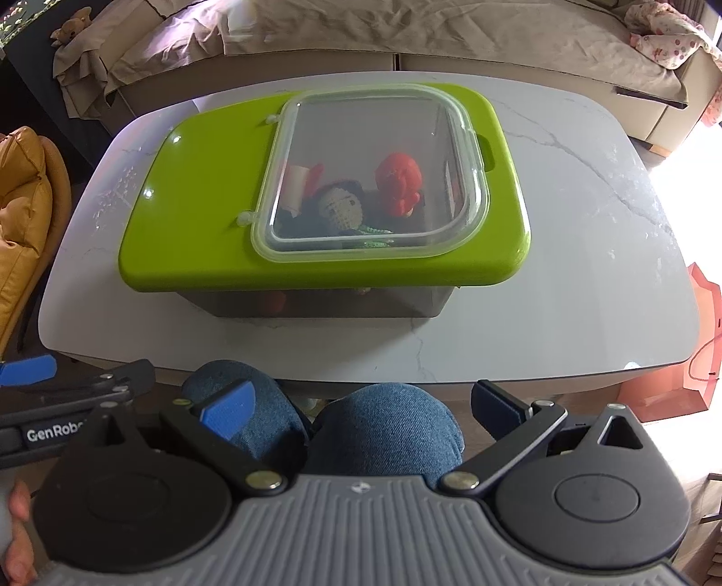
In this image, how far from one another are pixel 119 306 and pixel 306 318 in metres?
0.31

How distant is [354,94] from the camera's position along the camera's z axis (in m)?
0.30

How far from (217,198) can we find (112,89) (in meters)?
1.24

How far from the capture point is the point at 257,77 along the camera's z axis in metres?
0.90

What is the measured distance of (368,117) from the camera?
0.29m

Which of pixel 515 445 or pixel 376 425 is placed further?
pixel 376 425

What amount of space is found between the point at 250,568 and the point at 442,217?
242 mm

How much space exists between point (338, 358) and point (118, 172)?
631 millimetres

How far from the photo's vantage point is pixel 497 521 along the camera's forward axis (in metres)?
0.05

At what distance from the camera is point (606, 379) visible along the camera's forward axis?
34.8cm

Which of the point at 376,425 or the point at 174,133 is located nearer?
the point at 376,425

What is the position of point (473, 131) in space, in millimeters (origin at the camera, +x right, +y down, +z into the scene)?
(100, -157, 264)

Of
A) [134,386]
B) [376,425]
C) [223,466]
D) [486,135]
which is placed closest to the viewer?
[223,466]

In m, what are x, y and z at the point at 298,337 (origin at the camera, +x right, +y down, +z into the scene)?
(-0.074, 0.037, 0.384)

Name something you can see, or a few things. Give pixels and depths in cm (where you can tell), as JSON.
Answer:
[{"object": "orange paper bag", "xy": [662, 396]}, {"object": "red crocheted toy", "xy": [400, 182], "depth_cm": 25.8}, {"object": "white marble table", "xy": [586, 293], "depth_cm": 37.4}, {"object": "lime green lid", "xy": [198, 225], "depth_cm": 26.7}, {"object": "yellow cushioned chair", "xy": [22, 203]}]

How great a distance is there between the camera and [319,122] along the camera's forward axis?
0.29 meters

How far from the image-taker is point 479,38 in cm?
72.7

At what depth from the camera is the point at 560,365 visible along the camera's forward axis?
1.135 feet
